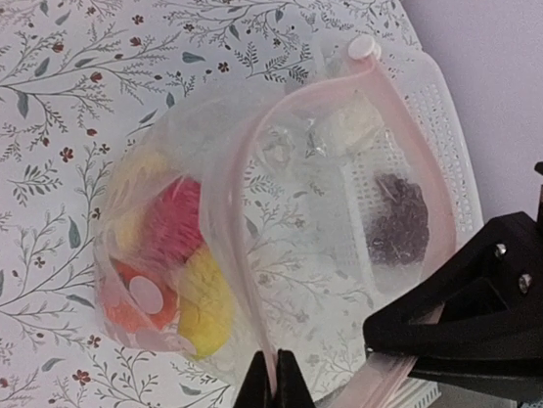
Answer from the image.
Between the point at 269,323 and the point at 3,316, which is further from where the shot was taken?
The point at 269,323 is more distant.

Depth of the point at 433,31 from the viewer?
I'd say 26.1in.

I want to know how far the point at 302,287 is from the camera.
Depth: 16.4in.

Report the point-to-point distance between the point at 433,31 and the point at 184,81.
~24.6in

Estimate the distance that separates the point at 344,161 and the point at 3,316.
Close to 18.7in.

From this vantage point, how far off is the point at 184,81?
I'd say 15.8in.

